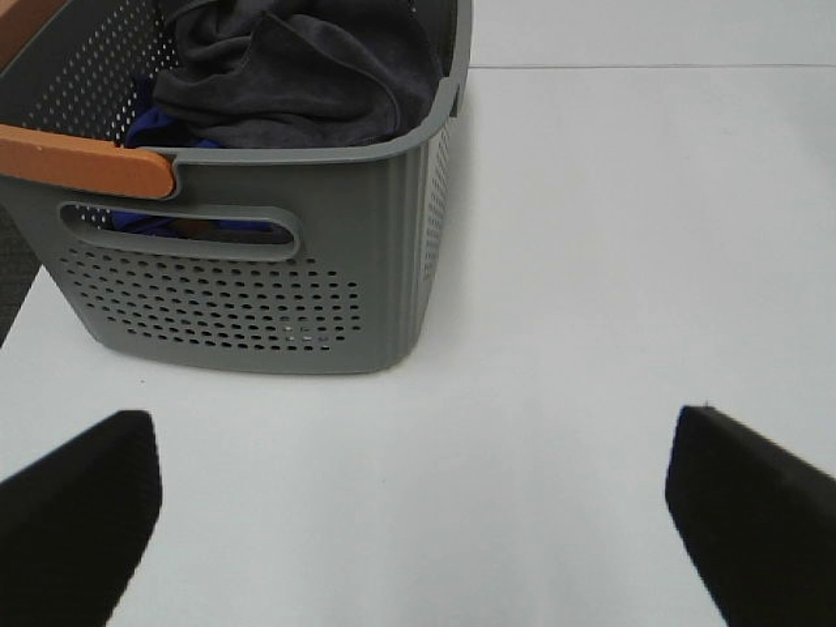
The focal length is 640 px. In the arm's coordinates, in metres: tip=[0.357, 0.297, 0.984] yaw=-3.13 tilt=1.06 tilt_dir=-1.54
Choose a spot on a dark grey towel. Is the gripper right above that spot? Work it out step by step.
Dark grey towel: at (301, 73)
Going straight down, the gripper lands: below the image
Gap right in the image ≈ -0.086 m
Gap up in the image ≈ 0.376 m
Image right, in the arm's axes = (cos(yaw), sin(yaw)) = (cos(-3.13), sin(-3.13)) = (-1.000, -0.012)
Image up, in the arm's axes = (-sin(yaw), cos(yaw)) = (0.012, -1.000)
Move = gap right × image right + gap up × image up = -0.086 × (-1.000, -0.012) + 0.376 × (0.012, -1.000) = (0.091, -0.375) m
New position = tip + move = (0.357, 0.297) + (0.091, -0.375) = (0.448, -0.078) m
Length of the move = √(0.091² + (-0.375)²) = 0.386 m
Lined up (within 0.02 m)? 0.386 ≥ 0.02, so no
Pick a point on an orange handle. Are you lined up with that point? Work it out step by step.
Orange handle: at (79, 157)
Going straight down, the gripper lands: below the image
Gap right in the image ≈ -0.146 m
Gap up in the image ≈ 0.172 m
Image right, in the arm's axes = (cos(yaw), sin(yaw)) = (cos(-3.13), sin(-3.13)) = (-1.000, -0.012)
Image up, in the arm's axes = (-sin(yaw), cos(yaw)) = (0.012, -1.000)
Move = gap right × image right + gap up × image up = -0.146 × (-1.000, -0.012) + 0.172 × (0.012, -1.000) = (0.148, -0.170) m
New position = tip + move = (0.357, 0.297) + (0.148, -0.170) = (0.505, 0.127) m
Length of the move = √(0.148² + (-0.170)²) = 0.225 m
Lined up (within 0.02 m)? 0.225 ≥ 0.02, so no
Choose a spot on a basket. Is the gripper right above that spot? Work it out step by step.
Basket: at (261, 276)
Going straight down, the gripper lands: below the image
Gap right in the image ≈ -0.083 m
Gap up in the image ≈ 0.174 m
Image right, in the arm's axes = (cos(yaw), sin(yaw)) = (cos(-3.13), sin(-3.13)) = (-1.000, -0.012)
Image up, in the arm's axes = (-sin(yaw), cos(yaw)) = (0.012, -1.000)
Move = gap right × image right + gap up × image up = -0.083 × (-1.000, -0.012) + 0.174 × (0.012, -1.000) = (0.085, -0.173) m
New position = tip + move = (0.357, 0.297) + (0.085, -0.173) = (0.442, 0.124) m
Length of the move = √(0.085² + (-0.173)²) = 0.193 m
Lined up (within 0.02 m)? 0.193 ≥ 0.02, so no
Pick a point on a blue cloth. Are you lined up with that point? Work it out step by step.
Blue cloth: at (150, 126)
Going straight down, the gripper lands: below the image
Gap right in the image ≈ -0.201 m
Gap up in the image ≈ 0.355 m
Image right, in the arm's axes = (cos(yaw), sin(yaw)) = (cos(-3.13), sin(-3.13)) = (-1.000, -0.012)
Image up, in the arm's axes = (-sin(yaw), cos(yaw)) = (0.012, -1.000)
Move = gap right × image right + gap up × image up = -0.201 × (-1.000, -0.012) + 0.355 × (0.012, -1.000) = (0.205, -0.353) m
New position = tip + move = (0.357, 0.297) + (0.205, -0.353) = (0.562, -0.056) m
Length of the move = √(0.205² + (-0.353)²) = 0.408 m
Lined up (within 0.02 m)? 0.408 ≥ 0.02, so no
